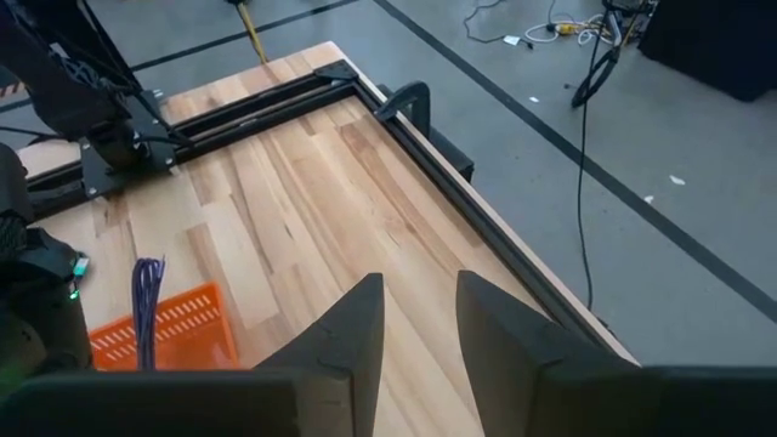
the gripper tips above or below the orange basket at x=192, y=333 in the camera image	above
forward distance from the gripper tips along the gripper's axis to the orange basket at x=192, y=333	0.265 metres
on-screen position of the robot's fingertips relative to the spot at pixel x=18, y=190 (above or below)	below
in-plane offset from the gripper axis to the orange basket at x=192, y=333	0.224 metres left; 0.212 metres down
